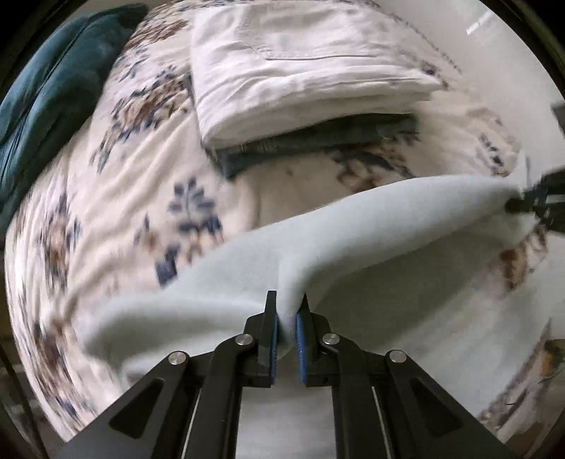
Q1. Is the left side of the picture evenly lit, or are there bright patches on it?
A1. There are bright patches of light

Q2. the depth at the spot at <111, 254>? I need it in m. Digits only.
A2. 0.247

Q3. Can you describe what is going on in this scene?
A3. A black gripper is at a pale grey-green cloth spread over a floral-patterned fabric, and another dark gripper is at the cloth's far right end. Folded white and dark green fabrics are stacked near the top, and more dark teal fabric lies at the upper left.

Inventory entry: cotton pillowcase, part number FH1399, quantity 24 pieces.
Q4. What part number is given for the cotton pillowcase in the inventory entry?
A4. The part number is FH1399.

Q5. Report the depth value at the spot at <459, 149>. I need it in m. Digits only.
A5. 0.271

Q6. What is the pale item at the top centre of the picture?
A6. A folded piece of white fabric

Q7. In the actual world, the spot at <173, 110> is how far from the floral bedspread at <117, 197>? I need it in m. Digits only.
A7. 0.175

